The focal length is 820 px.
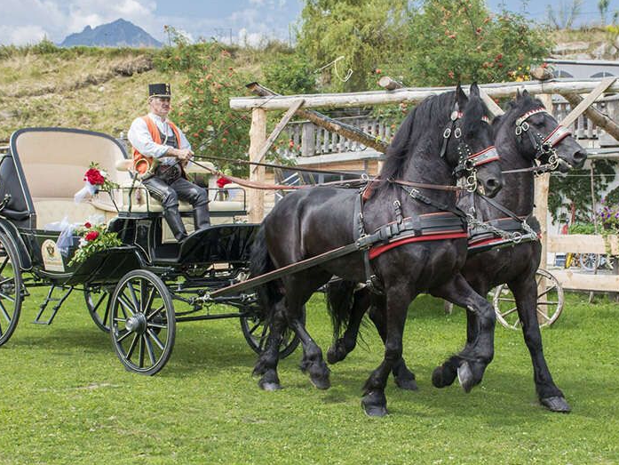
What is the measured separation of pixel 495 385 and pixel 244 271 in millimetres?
2617

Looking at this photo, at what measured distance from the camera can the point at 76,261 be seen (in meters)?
7.85

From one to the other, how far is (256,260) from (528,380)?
2.76 meters

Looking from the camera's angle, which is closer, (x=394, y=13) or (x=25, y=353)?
(x=25, y=353)

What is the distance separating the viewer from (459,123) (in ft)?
19.5

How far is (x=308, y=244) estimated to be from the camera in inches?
277

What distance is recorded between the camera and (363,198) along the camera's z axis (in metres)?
6.54

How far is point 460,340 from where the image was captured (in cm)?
967

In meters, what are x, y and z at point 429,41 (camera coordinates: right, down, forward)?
(2.59, -4.12, 17.72)

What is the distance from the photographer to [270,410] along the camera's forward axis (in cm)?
632

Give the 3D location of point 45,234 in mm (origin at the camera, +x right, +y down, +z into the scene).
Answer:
(-2631, 18, 8220)

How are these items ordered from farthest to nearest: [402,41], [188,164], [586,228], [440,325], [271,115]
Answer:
[402,41] → [271,115] → [586,228] → [440,325] → [188,164]

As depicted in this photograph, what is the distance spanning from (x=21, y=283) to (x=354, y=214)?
3722 millimetres

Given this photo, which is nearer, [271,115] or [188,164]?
[188,164]

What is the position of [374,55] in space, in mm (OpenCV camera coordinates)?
(2266, -6176, 28690)

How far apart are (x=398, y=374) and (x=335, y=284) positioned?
1018 millimetres

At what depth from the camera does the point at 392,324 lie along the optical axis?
617 cm

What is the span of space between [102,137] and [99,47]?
3367cm

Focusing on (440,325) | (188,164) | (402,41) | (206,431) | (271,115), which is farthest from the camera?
(402,41)

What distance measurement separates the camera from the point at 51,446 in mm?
5201

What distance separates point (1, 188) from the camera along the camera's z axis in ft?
28.6

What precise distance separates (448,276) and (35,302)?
8313 millimetres

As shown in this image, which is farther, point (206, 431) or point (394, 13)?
point (394, 13)
